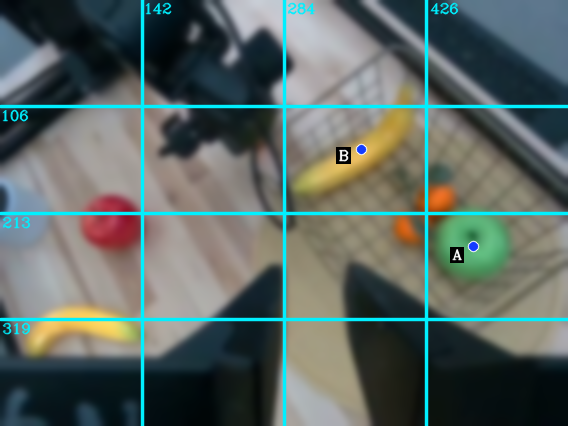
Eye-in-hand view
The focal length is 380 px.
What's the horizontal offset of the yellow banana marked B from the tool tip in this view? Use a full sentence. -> The side-to-side move that centers the gripper on the yellow banana marked B is 10.2 cm right.
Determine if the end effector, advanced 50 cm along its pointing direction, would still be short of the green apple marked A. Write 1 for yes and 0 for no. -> 0
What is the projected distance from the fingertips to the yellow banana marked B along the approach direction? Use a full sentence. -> Along where the gripper points, the separation between its tips and the yellow banana marked B is 39.7 cm.
